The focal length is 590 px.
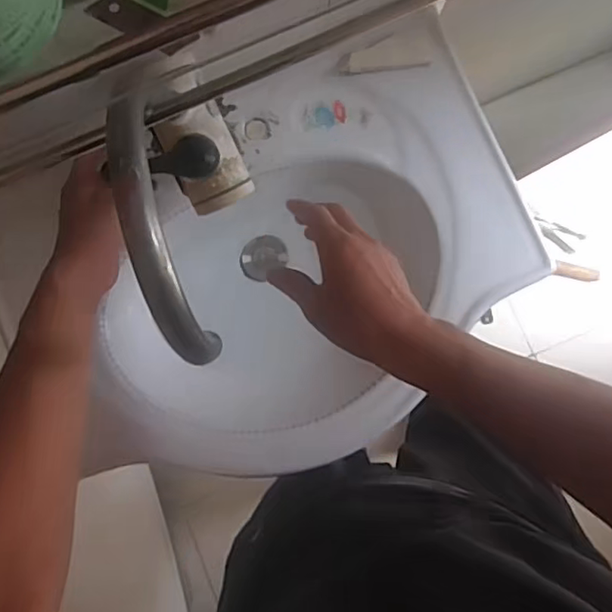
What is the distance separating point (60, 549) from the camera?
1.264 feet

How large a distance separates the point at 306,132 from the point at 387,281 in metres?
0.29

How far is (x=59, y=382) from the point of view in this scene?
16.45 inches

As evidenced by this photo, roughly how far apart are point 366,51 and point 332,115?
0.08 m

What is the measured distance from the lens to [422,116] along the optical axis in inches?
26.08

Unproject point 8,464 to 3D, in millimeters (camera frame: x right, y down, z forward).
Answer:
(-190, 98, 381)

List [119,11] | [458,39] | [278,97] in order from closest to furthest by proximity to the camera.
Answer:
[119,11]
[278,97]
[458,39]

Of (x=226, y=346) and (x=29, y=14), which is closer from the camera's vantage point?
(x=29, y=14)

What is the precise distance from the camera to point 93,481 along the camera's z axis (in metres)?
0.81

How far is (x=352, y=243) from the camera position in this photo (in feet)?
1.44

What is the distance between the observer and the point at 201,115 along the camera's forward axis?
0.51 metres

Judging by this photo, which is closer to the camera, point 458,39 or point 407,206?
point 407,206

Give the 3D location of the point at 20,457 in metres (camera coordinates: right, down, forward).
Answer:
(-0.184, 0.094, 0.385)

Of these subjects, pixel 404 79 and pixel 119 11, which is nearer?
pixel 119 11

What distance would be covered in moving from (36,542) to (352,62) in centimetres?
54.8

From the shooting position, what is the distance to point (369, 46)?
0.64m

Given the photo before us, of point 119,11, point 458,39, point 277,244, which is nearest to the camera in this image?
point 119,11

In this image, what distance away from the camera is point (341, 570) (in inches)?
16.97

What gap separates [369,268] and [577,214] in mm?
1290

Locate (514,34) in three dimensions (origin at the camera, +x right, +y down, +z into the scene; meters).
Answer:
(0.455, -0.601, 1.235)

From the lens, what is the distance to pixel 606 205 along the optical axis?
1.51 metres

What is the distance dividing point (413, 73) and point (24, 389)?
1.704ft

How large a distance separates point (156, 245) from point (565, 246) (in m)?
1.31
